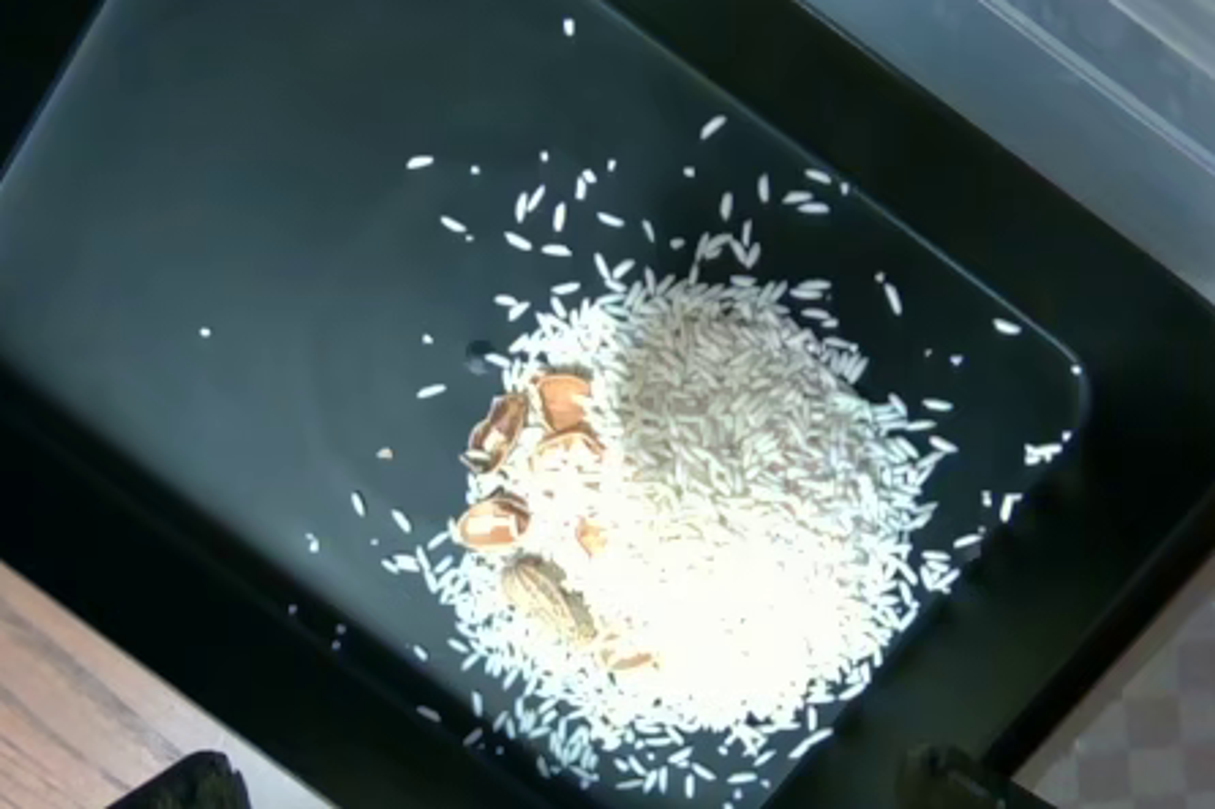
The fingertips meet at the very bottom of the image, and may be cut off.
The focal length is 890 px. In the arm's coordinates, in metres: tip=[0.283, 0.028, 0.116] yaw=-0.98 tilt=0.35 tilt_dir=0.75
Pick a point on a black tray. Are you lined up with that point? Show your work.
Black tray: pixel (134, 450)
Spot straight below the gripper: (588, 571)
Offset right in the image ≈ -0.116 m
Offset up in the image ≈ 0.028 m
Image right, in the arm's axes = (cos(yaw), sin(yaw)) = (cos(-0.98), sin(-0.98)) = (0.557, -0.830)
Image up, in the arm's axes = (-sin(yaw), cos(yaw)) = (0.830, 0.557)
Move = offset right × image right + offset up × image up = -0.116 × (0.557, -0.830) + 0.028 × (0.830, 0.557) = (-0.041, 0.112) m
Target = tip + move = (0.283, 0.028) + (-0.041, 0.112) = (0.242, 0.140) m
Distance to move = √((-0.041)² + 0.112²) = 0.119 m
Lined up (within 0.02 m)? 0.119 ≥ 0.02, so no
